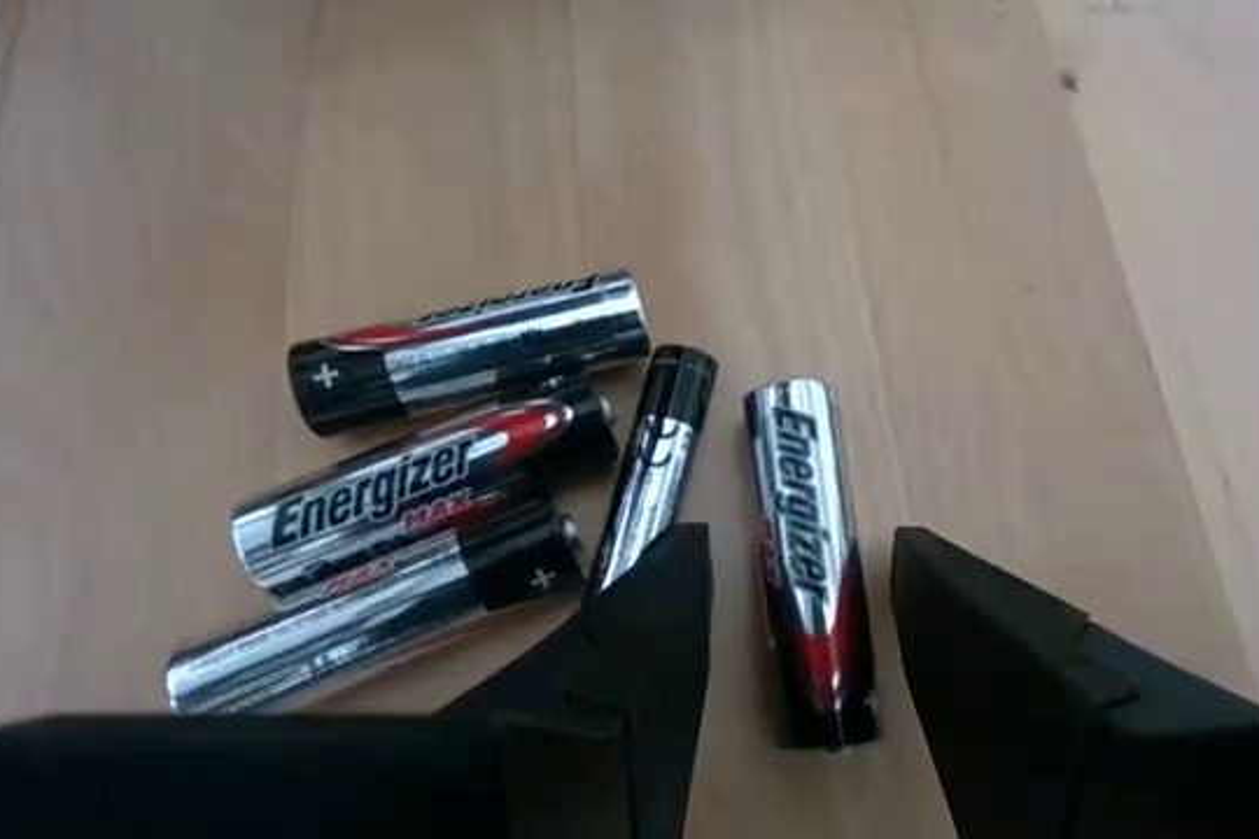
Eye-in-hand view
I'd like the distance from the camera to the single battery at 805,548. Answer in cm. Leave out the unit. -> 10.2
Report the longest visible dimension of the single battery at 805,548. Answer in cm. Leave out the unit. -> 5.0
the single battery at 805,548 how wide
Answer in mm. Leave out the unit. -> 13
